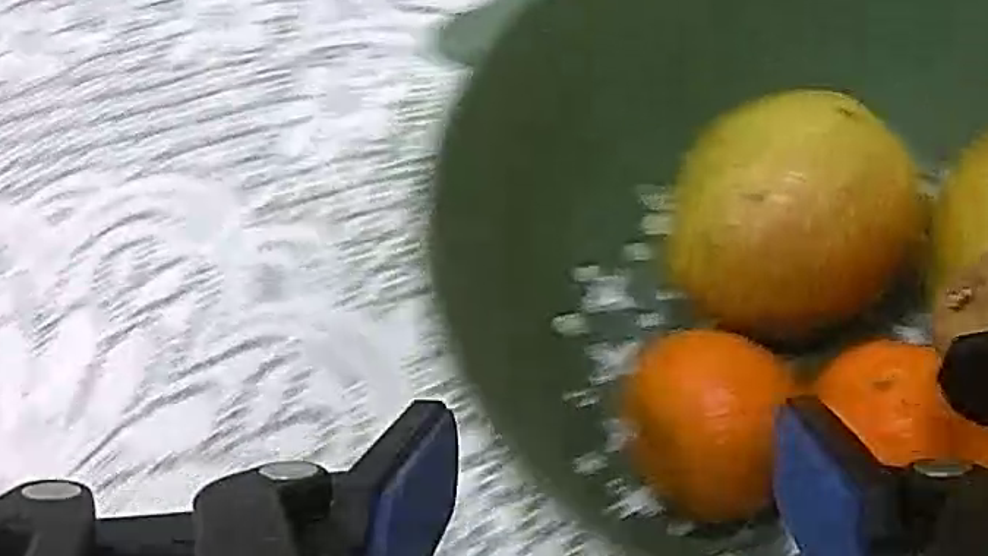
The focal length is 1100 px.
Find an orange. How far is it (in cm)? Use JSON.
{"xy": [700, 391], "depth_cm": 23.6}
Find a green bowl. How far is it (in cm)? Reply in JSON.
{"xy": [960, 22], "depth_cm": 29.1}
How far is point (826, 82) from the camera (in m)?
0.314
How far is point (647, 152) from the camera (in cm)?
30.4
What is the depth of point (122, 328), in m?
0.308
